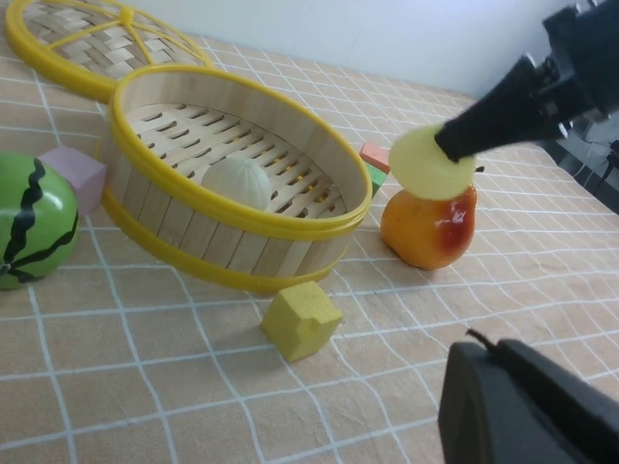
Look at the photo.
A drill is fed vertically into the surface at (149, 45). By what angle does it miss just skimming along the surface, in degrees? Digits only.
79

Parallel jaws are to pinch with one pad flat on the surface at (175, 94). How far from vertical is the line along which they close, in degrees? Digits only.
90

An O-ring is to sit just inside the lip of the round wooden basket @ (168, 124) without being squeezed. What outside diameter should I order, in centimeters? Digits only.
22

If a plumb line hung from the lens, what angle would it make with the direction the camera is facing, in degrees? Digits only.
60

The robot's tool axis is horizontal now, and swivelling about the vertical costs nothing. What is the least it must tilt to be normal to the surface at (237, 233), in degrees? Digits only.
4

